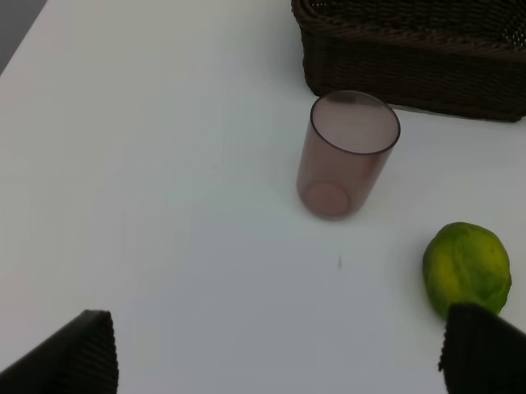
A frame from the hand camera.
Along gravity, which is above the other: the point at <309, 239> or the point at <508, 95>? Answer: The one that's higher is the point at <508, 95>.
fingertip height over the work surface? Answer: The tool tip's height over the work surface is 9.4 inches.
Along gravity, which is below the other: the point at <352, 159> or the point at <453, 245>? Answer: Of the point at <352, 159> and the point at <453, 245>, the point at <453, 245> is lower.
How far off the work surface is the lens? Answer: The lens's height over the work surface is 14.0 inches.
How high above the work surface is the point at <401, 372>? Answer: Measured up from the work surface, the point at <401, 372> is at 0.0 inches.
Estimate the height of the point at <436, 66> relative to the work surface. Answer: The point at <436, 66> is 2.6 inches above the work surface.
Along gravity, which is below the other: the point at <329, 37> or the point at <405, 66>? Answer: The one that's lower is the point at <405, 66>.
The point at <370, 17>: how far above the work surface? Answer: Measured up from the work surface, the point at <370, 17> is at 0.9 inches.
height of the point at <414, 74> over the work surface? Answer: Measured up from the work surface, the point at <414, 74> is at 2.0 inches.
